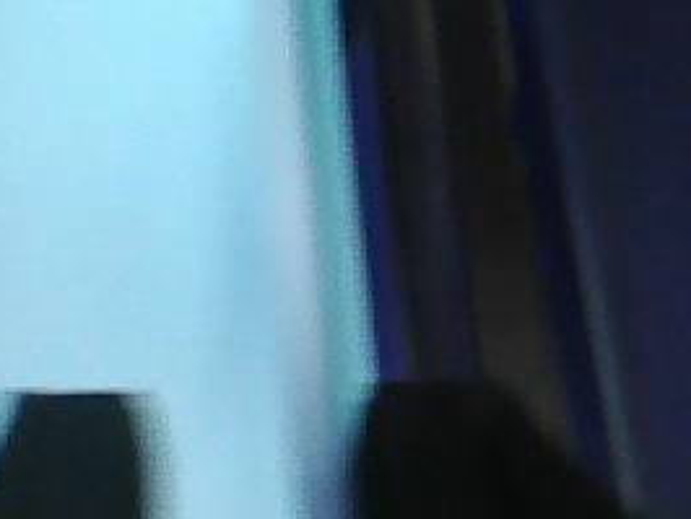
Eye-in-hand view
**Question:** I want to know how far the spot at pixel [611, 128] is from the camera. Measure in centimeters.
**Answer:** Approximately 27.1 cm.

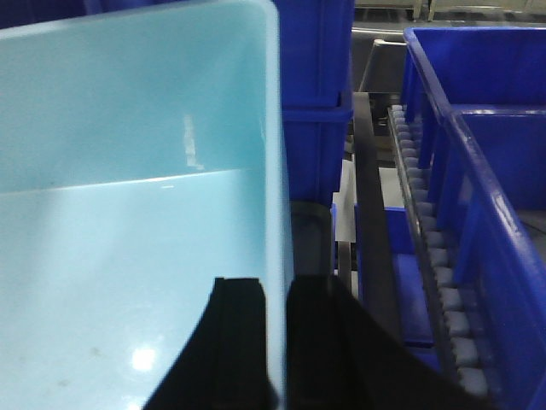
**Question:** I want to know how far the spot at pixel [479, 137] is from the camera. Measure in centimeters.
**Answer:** Approximately 55.1 cm.

